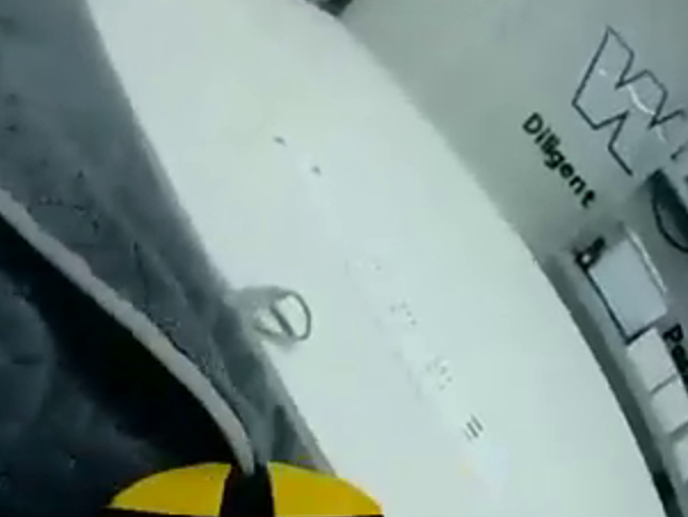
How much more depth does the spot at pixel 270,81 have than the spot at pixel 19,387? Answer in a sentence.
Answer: Compared with the spot at pixel 19,387, the spot at pixel 270,81 is farther from the lens by 29 cm.
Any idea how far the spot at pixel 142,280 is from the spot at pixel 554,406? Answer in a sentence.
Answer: The segment joining the spot at pixel 142,280 and the spot at pixel 554,406 has a length of 43 cm.
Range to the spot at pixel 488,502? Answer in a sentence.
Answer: The camera is separated from the spot at pixel 488,502 by 25 cm.
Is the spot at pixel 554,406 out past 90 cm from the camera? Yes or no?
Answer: no
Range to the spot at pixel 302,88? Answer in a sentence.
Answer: The camera is separated from the spot at pixel 302,88 by 45 cm.
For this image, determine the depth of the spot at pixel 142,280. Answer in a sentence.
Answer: The photo places the spot at pixel 142,280 at a depth of 16 cm.
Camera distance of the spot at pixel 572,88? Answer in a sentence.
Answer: The z-distance from the camera to the spot at pixel 572,88 is 220 cm.
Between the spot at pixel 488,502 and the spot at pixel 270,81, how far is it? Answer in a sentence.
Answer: The spot at pixel 270,81 and the spot at pixel 488,502 sit about 36 cm from each other.
